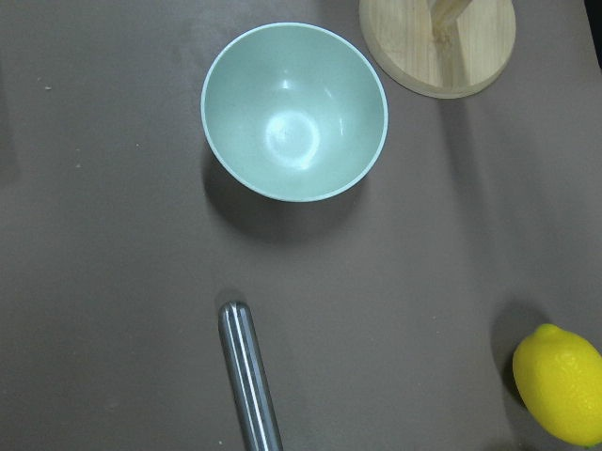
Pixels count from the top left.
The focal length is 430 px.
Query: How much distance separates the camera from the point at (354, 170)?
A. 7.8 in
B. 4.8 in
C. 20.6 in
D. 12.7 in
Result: D.
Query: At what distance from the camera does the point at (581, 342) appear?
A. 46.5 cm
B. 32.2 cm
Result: B.
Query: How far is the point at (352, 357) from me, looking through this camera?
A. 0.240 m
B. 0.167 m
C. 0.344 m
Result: C.
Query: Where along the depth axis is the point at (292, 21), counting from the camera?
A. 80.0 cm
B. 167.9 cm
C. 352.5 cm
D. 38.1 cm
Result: D.
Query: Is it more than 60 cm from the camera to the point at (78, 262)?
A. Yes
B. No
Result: B.
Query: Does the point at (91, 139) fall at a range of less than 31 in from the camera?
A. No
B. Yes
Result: B.
